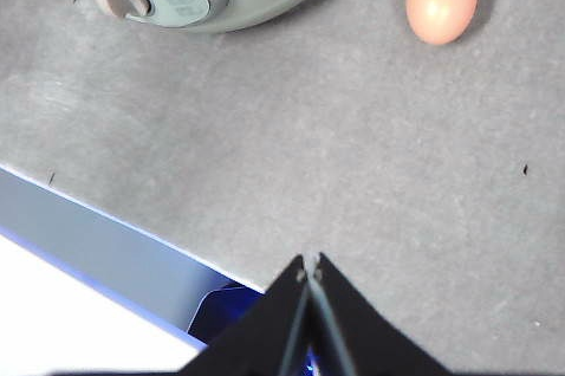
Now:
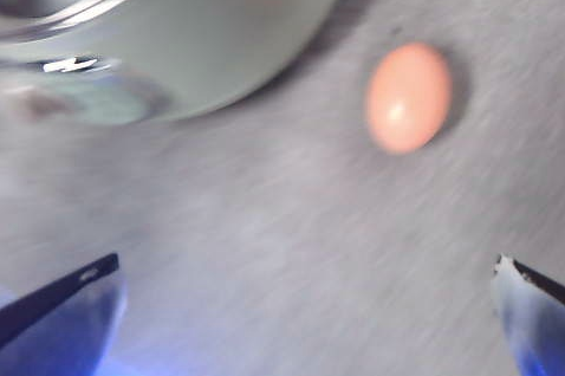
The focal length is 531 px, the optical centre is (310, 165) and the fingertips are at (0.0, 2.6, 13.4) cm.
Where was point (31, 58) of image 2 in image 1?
out of view
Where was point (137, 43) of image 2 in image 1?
out of view
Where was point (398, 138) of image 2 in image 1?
[433, 32]
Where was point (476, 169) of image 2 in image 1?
[504, 59]
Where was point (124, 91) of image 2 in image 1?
out of view
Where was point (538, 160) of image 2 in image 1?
[557, 49]
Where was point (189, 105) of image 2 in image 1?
[246, 8]
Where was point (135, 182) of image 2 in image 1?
[191, 91]
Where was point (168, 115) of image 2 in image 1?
[226, 18]
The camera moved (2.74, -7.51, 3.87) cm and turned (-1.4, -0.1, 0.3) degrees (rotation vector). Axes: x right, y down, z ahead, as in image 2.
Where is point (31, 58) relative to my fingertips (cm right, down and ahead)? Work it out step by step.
Match in image 1: out of view, so can't triangulate
Depth ≈ 24.5 cm
Right of the camera = (x - centre x) * depth / focal length = (31 - 310) * 24.5 / 531 = -12.9 cm
Down from the camera = (y - centre y) * depth / focal length = (58 - 165) * 24.5 / 531 = -4.9 cm
From the fingertips = (right, down, depth) - fingertips = (-12.9, -4.9, 24.5) - (0.0, 2.6, 13.4) = (-12.9, -7.5, 11.1) cm
Between the fingers? no
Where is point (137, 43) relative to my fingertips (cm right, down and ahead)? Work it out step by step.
Match in image 1: out of view, so can't triangulate
Depth ≈ 24.1 cm
Right of the camera = (x - centre x) * depth / focal length = (137 - 310) * 24.1 / 531 = -7.9 cm
Down from the camera = (y - centre y) * depth / focal length = (43 - 165) * 24.1 / 531 = -5.5 cm
From the fingertips = (right, down, depth) - fingertips = (-7.9, -5.5, 24.1) - (0.0, 2.6, 13.4) = (-7.9, -8.1, 10.7) cm
Between the fingers? no
